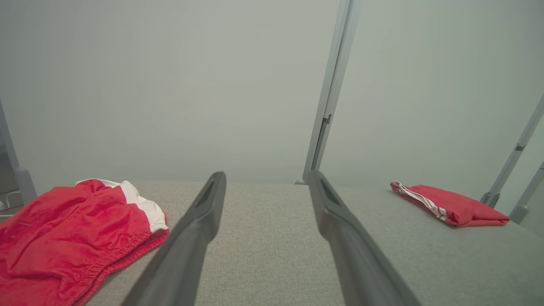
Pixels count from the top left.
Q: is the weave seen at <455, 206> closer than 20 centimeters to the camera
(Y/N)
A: N
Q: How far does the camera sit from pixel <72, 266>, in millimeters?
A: 209
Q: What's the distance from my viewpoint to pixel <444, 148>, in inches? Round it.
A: 35
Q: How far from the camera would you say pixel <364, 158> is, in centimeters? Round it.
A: 84
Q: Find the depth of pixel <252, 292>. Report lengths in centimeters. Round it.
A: 23
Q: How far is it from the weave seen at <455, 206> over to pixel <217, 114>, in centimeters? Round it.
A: 66
